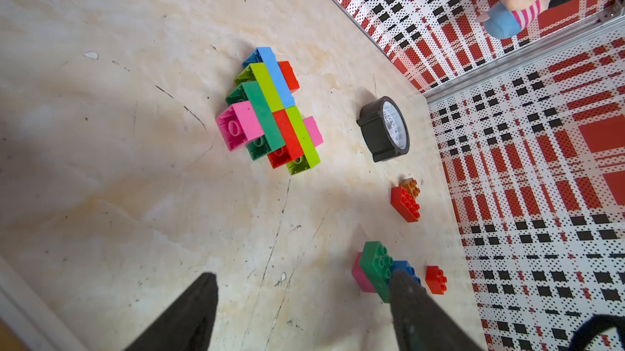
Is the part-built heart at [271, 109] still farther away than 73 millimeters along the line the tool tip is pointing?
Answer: yes
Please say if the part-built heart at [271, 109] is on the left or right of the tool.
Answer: left
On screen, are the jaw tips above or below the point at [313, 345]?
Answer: above
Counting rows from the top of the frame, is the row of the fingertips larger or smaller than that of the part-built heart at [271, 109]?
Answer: larger
